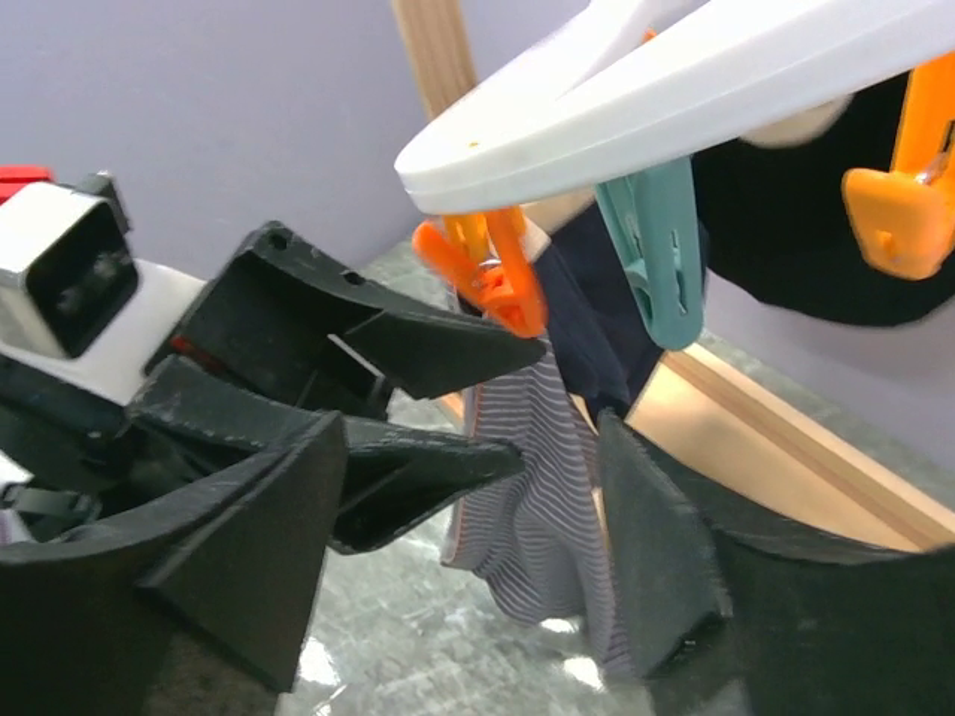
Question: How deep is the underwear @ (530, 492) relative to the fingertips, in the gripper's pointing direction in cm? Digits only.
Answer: 9.2

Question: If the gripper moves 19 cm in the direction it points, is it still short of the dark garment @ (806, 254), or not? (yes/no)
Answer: Yes

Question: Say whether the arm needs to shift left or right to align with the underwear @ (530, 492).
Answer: right

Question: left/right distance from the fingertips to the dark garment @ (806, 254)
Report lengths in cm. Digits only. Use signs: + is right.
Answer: 25.4

